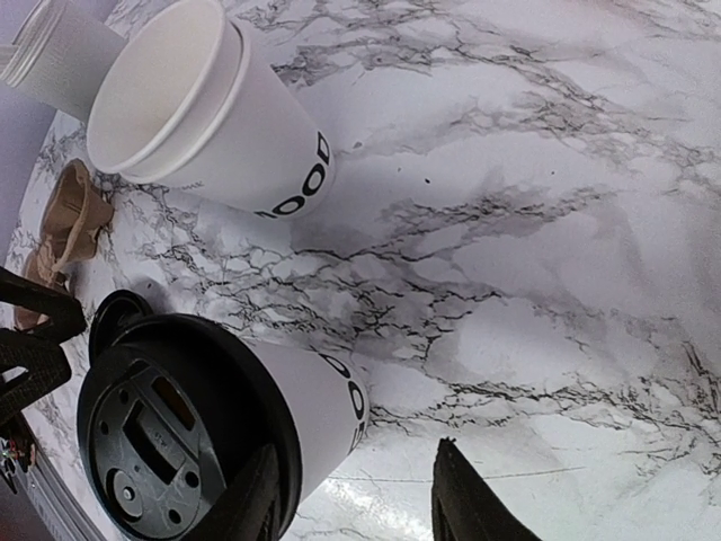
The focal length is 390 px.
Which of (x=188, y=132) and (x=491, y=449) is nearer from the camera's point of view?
(x=188, y=132)

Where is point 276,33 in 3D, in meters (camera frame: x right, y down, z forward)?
(-0.064, -0.201, 0.290)

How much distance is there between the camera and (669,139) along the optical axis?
159 millimetres

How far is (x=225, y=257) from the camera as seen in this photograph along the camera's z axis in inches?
10.28

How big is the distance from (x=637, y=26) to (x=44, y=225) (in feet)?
1.816

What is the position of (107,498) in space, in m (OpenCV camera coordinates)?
(-0.086, 0.082, 0.102)

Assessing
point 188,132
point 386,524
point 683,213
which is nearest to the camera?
point 188,132

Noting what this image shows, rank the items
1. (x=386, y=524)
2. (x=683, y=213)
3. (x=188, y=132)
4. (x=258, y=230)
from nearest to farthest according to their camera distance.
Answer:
1. (x=188, y=132)
2. (x=683, y=213)
3. (x=386, y=524)
4. (x=258, y=230)

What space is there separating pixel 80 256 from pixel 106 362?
0.292 meters

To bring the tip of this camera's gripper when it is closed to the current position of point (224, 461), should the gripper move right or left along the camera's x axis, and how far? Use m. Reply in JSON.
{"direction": "left", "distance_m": 0.033}

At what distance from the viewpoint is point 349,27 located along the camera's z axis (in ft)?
0.849

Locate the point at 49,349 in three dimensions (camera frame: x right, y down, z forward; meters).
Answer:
(-0.101, 0.027, 0.100)

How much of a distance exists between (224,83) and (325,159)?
0.312ft

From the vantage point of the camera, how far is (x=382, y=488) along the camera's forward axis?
19.0 centimetres

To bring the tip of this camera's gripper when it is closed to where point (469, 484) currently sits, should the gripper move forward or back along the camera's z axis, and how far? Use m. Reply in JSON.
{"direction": "back", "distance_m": 0.023}

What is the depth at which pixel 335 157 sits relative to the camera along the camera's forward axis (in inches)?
9.46

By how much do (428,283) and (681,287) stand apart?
13.7cm

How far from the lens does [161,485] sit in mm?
94

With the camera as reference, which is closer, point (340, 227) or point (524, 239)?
point (524, 239)

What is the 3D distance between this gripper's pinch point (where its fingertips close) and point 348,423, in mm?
66

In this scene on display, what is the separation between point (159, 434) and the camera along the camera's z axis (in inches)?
3.83

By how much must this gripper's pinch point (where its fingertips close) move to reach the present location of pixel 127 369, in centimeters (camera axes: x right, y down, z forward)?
(-6.8, -2.1, 0.8)

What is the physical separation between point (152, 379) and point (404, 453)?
142 mm

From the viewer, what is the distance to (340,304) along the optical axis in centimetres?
22.0

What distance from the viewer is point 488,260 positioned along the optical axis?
19.2 cm

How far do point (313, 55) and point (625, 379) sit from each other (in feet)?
0.963

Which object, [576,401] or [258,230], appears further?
[258,230]
